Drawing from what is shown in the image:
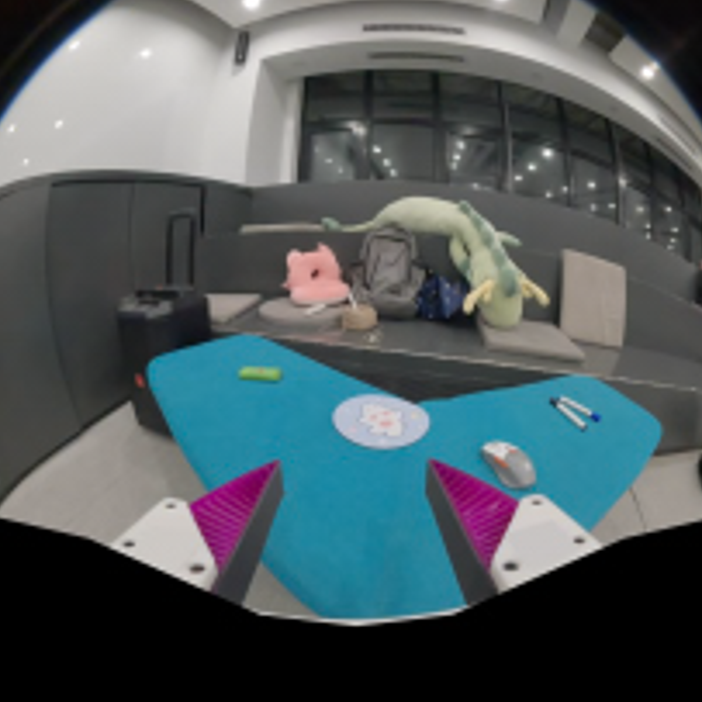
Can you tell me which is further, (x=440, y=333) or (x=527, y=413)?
(x=440, y=333)

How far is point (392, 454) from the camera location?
514 millimetres

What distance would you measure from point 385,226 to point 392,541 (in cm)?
131.9

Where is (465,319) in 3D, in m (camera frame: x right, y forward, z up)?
(0.577, 1.455, 0.159)

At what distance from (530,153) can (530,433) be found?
3053 mm

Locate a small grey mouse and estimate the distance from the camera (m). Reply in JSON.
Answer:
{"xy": [506, 461], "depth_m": 0.442}

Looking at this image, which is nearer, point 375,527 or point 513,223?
point 375,527

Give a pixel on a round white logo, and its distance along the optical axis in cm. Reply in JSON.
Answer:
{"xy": [382, 420], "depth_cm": 61.4}

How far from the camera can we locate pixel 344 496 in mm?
420

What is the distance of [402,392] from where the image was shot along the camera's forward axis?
41.67 inches

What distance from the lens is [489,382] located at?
96.4 cm

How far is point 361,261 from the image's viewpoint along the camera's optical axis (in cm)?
138.6

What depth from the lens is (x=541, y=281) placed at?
1.318 m

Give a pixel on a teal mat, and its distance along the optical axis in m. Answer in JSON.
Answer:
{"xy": [351, 468], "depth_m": 0.478}

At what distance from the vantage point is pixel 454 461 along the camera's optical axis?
0.492m

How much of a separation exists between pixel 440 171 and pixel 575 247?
150.8cm

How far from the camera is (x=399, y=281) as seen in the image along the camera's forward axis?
134.9cm

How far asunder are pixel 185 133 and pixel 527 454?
321.6 centimetres

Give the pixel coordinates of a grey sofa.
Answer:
[178,261]

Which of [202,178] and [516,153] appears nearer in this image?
[202,178]

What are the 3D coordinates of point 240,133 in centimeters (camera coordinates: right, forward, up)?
(-90.4, 184.0, 175.9)
